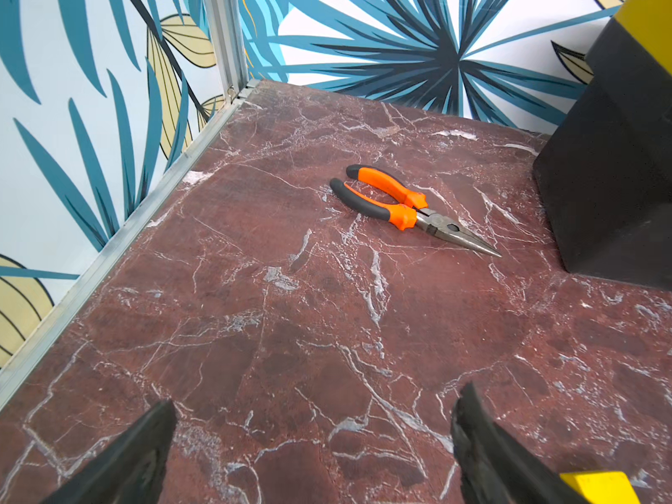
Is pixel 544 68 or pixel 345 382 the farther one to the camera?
pixel 544 68

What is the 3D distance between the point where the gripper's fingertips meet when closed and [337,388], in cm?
11.1

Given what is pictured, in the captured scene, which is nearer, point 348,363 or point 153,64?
point 348,363

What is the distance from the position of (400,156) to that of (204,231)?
0.233 meters

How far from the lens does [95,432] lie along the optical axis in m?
0.167

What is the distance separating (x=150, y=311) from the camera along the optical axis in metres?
0.212

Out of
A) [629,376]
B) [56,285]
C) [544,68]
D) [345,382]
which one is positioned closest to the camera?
[345,382]

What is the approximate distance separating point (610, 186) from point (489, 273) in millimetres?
100

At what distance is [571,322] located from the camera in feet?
0.802

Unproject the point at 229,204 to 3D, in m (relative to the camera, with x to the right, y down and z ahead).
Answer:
(-0.109, -0.045, 0.277)

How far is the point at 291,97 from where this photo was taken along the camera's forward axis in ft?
1.283

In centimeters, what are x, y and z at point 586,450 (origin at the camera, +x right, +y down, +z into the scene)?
(15.9, 11.8, 19.6)

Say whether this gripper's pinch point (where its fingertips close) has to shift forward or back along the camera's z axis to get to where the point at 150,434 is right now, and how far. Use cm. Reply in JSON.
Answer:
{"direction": "back", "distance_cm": 1.9}

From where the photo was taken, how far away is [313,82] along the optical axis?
43.0cm

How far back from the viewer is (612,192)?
0.228 metres

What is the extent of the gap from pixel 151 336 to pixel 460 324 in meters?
0.239

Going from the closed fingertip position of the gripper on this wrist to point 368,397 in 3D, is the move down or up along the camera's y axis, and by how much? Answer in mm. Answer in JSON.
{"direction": "down", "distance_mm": 43}

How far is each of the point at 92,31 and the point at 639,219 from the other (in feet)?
1.472

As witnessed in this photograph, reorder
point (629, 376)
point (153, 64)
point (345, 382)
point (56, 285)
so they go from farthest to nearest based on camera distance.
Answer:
1. point (153, 64)
2. point (56, 285)
3. point (629, 376)
4. point (345, 382)

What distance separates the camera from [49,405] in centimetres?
17.2

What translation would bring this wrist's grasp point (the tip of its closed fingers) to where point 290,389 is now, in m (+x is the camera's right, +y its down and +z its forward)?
(-0.024, 0.039, 0.099)

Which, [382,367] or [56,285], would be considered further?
[56,285]

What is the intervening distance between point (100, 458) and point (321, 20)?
0.455 meters

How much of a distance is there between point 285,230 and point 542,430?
235 mm

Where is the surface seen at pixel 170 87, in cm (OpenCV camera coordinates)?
(-20.8, -19.3, 33.4)

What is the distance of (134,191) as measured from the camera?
0.317 metres

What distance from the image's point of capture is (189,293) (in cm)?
22.3
